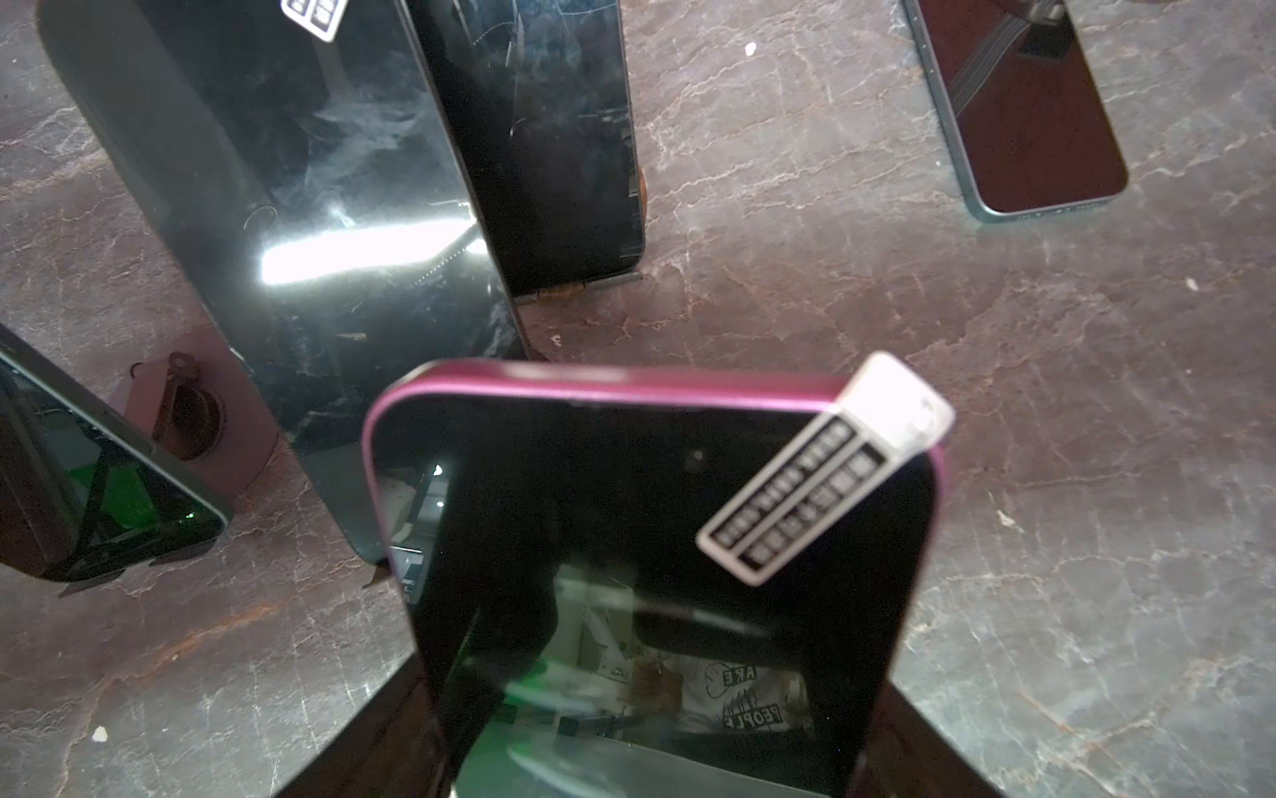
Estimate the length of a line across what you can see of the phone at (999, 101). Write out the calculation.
True span ≈ 7.6 cm
Edges: (940, 121), (1090, 73)
Span in pixels = √((1090 - 940)² + (121 - 73)²) = 157 px
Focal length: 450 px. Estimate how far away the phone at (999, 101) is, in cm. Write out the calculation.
Distance = focal length · true span / span in pixels = 450 · 7.6 / 157 = 21.8 cm
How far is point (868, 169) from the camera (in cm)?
22.3
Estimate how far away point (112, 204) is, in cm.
24.0
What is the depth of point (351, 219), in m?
0.110
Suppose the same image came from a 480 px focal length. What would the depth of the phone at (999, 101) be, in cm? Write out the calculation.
Distance = focal length · true span / span in pixels = 480 · 7.6 / 157 = 23.2 cm
